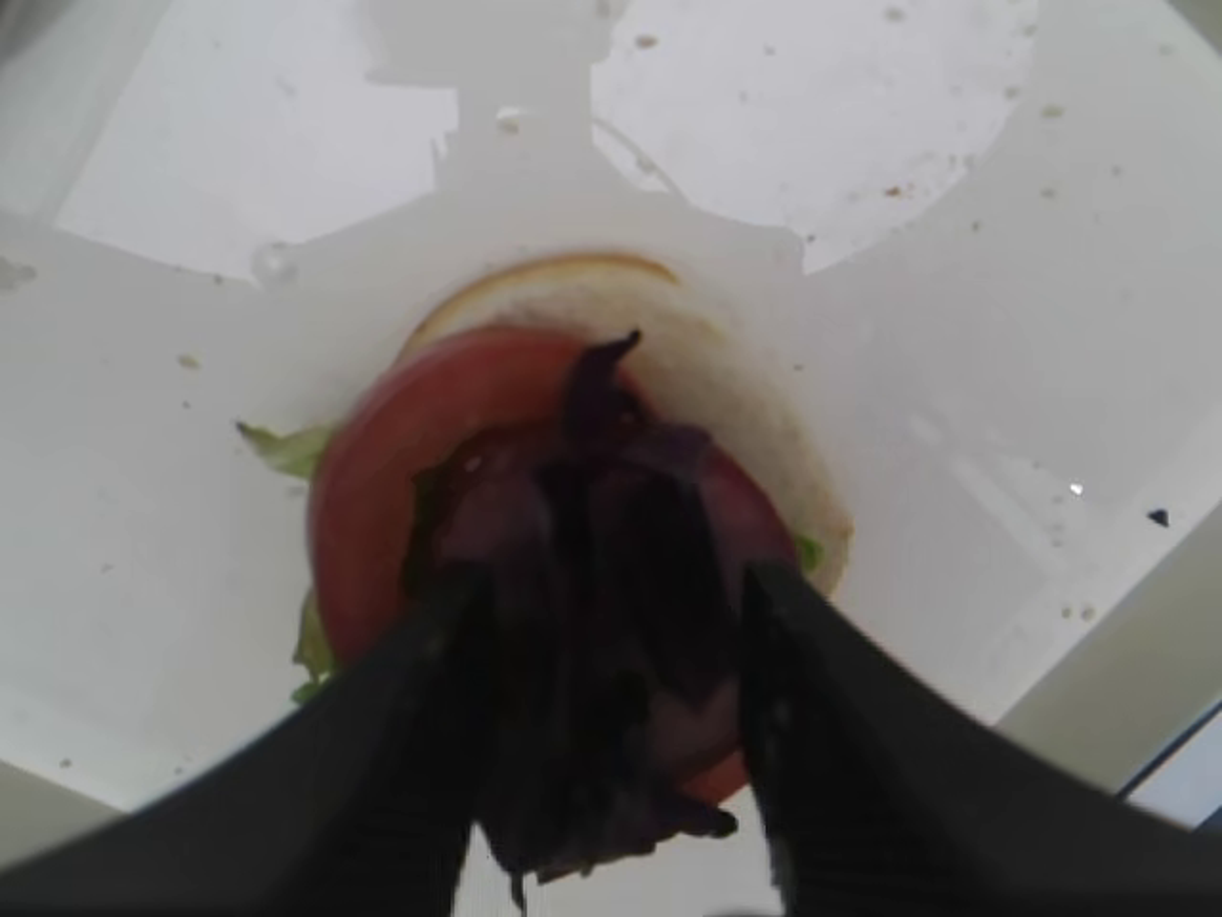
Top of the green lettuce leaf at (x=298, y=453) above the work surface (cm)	2.2
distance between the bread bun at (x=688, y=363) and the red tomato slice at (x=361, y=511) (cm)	5.5
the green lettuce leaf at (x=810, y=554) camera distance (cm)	15.6
